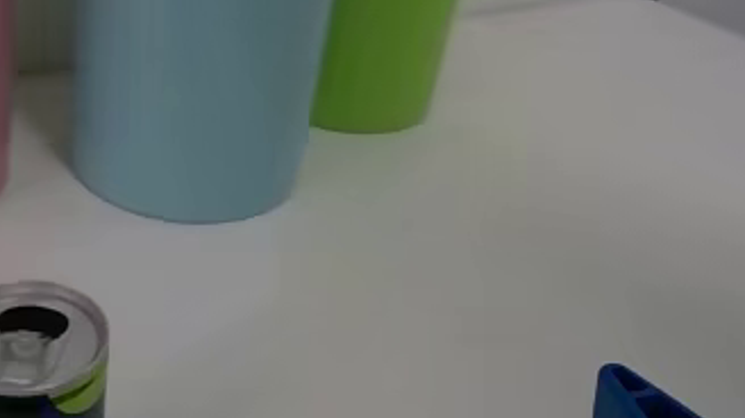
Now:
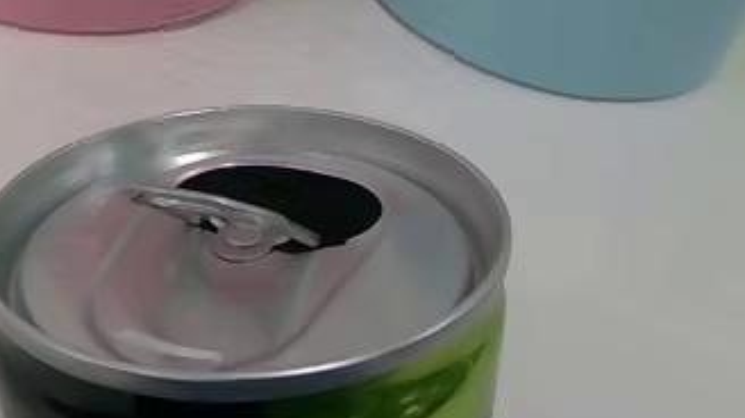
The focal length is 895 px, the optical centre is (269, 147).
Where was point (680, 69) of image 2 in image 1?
[261, 193]
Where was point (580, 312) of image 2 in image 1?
[202, 341]
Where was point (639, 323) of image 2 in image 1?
[234, 340]
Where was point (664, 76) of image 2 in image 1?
[252, 199]
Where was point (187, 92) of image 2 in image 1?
out of view
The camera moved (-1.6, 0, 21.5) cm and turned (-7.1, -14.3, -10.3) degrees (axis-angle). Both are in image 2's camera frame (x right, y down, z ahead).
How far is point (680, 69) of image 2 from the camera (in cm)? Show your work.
Match in image 1: (261, 193)
Lens distortion: small
With the camera's turn undone = (261, 193) rotated by (7.1, 14.3, 10.3) degrees = (490, 100)
Disparity in x = 490 - 680 = -190 px
Pixels from centre = 490 - 269 = 221 px
Depth = (focal length × move right - pixels from centre × move ahead) / disparity = (895 × (-1.6) - 221 × 21.5) / (-190) = (-1432 - 4751.5) / (-190) = -6183.5 / (-190) = 32.5 cm
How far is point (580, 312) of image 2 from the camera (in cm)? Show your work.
Match in image 1: (202, 341)
Lens distortion: small
With the camera's turn undone = (202, 341) rotated by (7.1, 14.3, 10.3) degrees = (402, 234)
Disparity in x = 402 - 580 = -178 px
Pixels from centre = 402 - 269 = 133 px
Depth = (focal length × move right - pixels from centre × move ahead) / disparity = (895 × (-1.6) - 133 × 21.5) / (-178) = (-1432 - 2859.5) / (-178) = -4291.5 / (-178) = 24.1 cm
